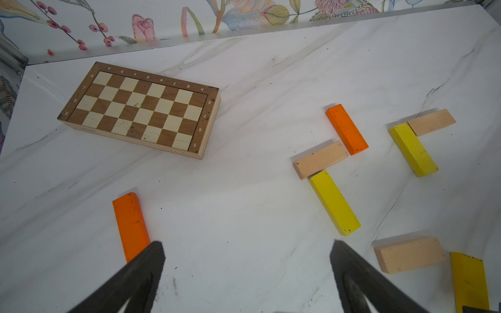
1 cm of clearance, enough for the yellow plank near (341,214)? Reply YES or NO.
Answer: NO.
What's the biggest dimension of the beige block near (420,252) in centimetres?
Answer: I'd say 9.1 cm.
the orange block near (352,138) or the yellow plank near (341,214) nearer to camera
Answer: Should be the yellow plank.
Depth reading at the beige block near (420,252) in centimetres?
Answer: I'd estimate 24.5 cm.
